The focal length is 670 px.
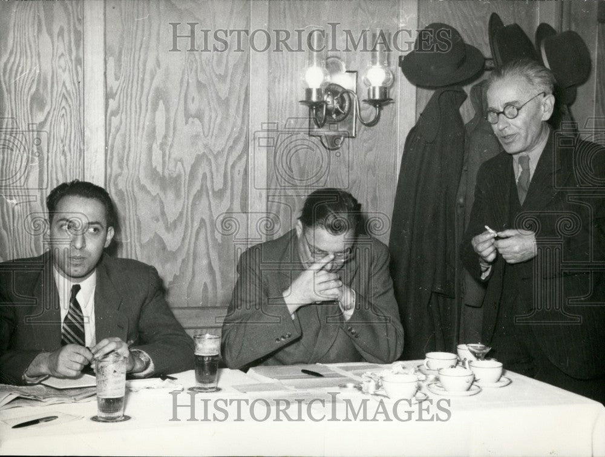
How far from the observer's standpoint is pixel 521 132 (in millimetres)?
3000

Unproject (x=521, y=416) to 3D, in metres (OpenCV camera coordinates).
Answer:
(0.58, 0.49, 1.75)

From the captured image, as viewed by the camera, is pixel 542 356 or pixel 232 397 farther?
pixel 542 356

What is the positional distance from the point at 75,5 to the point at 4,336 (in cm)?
161

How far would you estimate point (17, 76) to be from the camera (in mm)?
3111

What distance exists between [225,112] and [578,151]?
1696 millimetres

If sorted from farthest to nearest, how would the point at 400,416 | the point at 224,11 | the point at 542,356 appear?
the point at 224,11 > the point at 542,356 > the point at 400,416

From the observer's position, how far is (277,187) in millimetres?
3469

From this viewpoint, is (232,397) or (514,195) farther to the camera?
(514,195)

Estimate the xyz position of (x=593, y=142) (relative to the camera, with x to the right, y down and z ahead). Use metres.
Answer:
(1.50, -0.44, 3.43)

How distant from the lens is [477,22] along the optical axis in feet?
12.0

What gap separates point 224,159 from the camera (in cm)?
338

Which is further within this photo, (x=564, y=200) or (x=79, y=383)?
(x=564, y=200)

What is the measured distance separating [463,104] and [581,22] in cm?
83

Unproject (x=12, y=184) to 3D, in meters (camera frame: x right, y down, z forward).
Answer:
(-1.37, -0.21, 3.15)

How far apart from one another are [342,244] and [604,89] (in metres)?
2.11

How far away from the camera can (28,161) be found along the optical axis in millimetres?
3156

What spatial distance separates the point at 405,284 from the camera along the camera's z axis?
3.31m

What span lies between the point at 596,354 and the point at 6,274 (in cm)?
239

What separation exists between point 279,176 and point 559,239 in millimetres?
1399

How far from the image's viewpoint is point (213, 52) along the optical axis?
11.0 ft

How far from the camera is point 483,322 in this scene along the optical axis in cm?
308

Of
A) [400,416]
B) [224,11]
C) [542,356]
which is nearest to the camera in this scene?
[400,416]
